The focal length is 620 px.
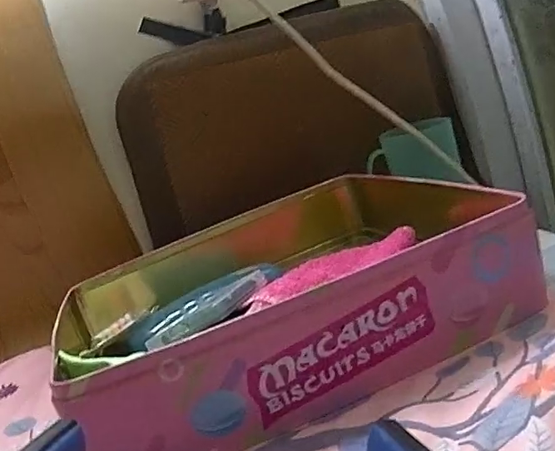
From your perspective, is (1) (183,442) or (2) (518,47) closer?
(1) (183,442)

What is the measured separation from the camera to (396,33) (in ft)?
1.92

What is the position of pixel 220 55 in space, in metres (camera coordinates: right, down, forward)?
(-0.051, -0.160, 0.563)

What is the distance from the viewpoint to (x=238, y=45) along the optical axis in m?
0.57

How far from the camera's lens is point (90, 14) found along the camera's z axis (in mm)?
559

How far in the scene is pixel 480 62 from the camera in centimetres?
60.2

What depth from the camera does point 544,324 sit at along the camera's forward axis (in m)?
0.32

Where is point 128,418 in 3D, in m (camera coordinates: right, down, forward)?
(-0.070, 0.090, 0.277)

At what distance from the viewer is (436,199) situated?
42.9 centimetres

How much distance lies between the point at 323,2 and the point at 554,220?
323mm

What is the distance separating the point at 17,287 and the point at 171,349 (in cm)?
34.7

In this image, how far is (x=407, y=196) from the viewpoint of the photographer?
0.47 m

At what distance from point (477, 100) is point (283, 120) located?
0.20 metres

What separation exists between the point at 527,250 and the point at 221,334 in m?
0.17

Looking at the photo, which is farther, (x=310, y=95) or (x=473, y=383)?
(x=310, y=95)

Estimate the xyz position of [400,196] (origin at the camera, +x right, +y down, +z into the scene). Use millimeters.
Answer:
(97, -24, 485)

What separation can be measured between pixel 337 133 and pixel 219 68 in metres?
0.12

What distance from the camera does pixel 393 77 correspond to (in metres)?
0.58

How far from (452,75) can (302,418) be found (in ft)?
1.39

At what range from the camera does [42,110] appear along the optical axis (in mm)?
551

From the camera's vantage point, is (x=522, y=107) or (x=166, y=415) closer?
(x=166, y=415)
